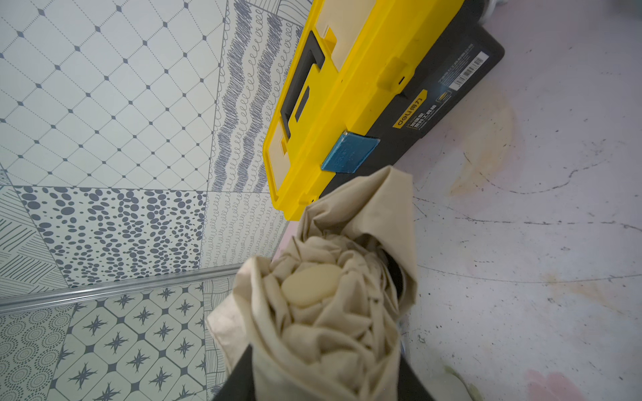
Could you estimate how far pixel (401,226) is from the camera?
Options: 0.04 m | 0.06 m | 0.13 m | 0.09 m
0.09 m
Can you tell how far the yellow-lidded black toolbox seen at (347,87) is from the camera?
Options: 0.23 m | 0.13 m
0.23 m
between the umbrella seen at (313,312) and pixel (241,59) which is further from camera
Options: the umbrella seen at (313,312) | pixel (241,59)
pixel (241,59)
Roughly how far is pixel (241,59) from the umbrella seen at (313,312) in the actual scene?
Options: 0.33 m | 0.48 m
0.48 m
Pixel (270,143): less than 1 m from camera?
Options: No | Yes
Yes
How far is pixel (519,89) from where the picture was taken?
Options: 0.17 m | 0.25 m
0.25 m
